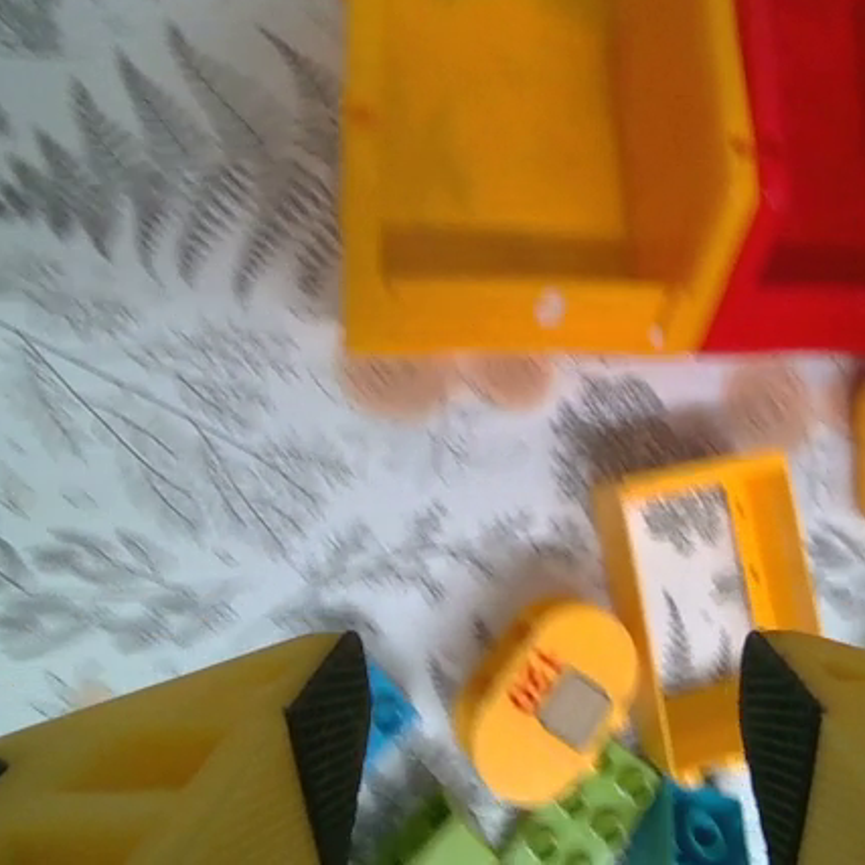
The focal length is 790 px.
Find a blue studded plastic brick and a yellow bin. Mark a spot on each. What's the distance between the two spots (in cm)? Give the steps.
Blue studded plastic brick: pixel (691, 825), depth: about 26.2 cm
Yellow bin: pixel (547, 191), depth: about 30.1 cm
Offset across the image: about 22.6 cm
Depth offset = 30.1 - 26.2 = 3.9 cm
Distance = sqrt(offset across the image^2 + depth offset^2) = sqrt(22.6^2 + 3.9^2) = 22.9 cm
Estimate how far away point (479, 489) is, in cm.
27.8
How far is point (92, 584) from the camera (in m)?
0.240
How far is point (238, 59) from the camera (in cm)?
27.8
